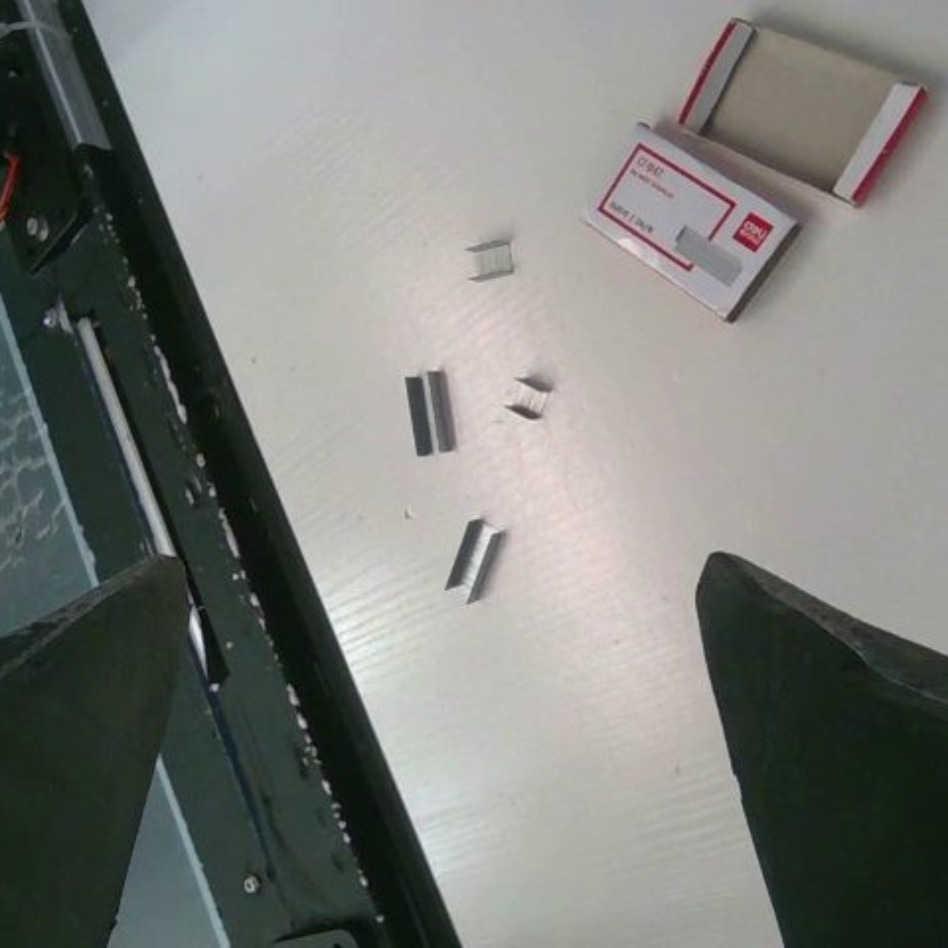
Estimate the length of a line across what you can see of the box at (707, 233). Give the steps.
True size ≈ 6.5 cm
Opposite edges: (617, 169), (766, 274)
Size in pixels = √((766 - 617)² + (274 - 169)²) = 182 px
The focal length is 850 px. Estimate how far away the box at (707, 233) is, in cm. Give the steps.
Distance = focal length × true size / size in pixels = 850 × 6.5 / 182 = 30.4 cm
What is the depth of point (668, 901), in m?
0.328
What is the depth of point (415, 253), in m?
0.370
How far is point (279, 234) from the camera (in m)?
0.413
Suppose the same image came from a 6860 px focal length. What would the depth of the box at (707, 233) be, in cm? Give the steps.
Distance = focal length × true size / size in pixels = 6860 × 6.5 / 182 = 245.0 cm
